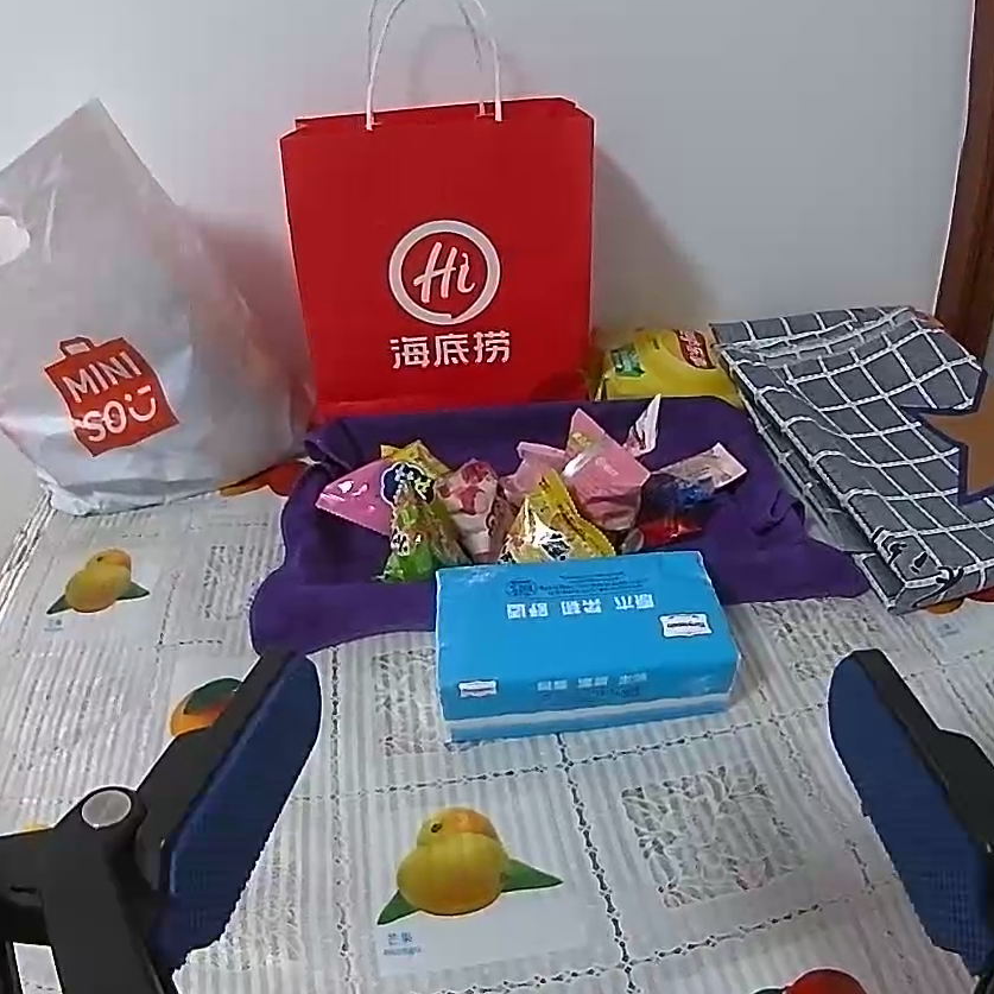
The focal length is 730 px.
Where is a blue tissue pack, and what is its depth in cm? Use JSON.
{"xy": [590, 640], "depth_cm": 36.2}
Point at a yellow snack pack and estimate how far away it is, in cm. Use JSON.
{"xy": [657, 361], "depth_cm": 65.0}
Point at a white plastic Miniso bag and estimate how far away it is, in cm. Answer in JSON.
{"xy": [109, 350], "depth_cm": 44.6}
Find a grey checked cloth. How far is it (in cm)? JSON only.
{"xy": [835, 388], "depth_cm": 64.0}
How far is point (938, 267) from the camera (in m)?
0.765
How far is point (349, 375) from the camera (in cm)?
56.6
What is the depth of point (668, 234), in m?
0.680
